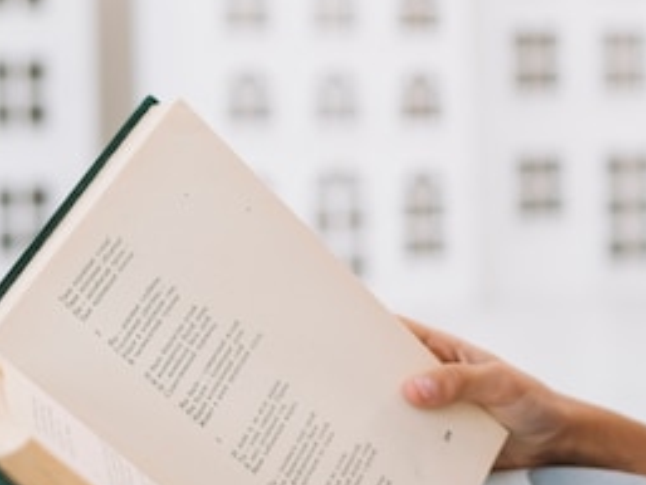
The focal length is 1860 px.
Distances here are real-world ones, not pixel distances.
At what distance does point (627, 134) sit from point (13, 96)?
1021 mm

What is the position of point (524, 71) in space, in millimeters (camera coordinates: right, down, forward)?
(332, -283, 3060)

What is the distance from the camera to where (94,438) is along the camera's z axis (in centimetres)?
77

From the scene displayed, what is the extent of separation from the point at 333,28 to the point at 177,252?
2.07 metres

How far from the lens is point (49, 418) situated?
0.73 meters

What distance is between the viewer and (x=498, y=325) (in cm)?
266

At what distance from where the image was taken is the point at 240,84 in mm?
2849

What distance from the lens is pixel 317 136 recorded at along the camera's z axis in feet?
9.54

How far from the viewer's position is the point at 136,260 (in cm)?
85

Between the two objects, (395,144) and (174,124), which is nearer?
(174,124)

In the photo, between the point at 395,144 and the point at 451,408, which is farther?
the point at 395,144

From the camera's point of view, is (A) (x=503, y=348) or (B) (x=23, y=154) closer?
(A) (x=503, y=348)

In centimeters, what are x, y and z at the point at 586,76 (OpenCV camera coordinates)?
(44, -28, 308)

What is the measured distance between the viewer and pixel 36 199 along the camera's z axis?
9.24 feet

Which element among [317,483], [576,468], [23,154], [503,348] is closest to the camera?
[317,483]

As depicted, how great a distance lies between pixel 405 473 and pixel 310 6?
2026 mm

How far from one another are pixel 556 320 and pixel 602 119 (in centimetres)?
51

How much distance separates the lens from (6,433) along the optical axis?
680mm

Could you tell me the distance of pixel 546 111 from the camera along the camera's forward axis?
121 inches

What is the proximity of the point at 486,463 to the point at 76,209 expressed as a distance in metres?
0.27

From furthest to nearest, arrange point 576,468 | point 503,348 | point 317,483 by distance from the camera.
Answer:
point 503,348 > point 576,468 > point 317,483

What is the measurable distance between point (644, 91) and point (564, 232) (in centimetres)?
28

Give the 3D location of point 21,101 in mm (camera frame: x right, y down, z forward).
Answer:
(-442, -207, 2782)
